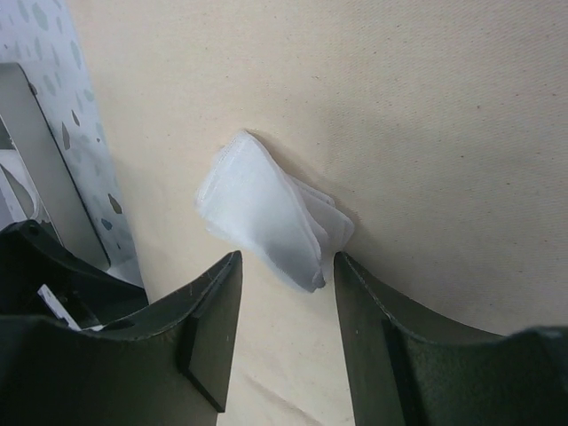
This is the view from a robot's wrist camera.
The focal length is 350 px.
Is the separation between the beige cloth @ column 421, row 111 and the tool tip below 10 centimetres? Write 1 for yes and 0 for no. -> 1
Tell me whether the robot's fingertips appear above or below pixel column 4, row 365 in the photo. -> above
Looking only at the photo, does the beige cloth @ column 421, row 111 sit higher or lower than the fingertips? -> higher
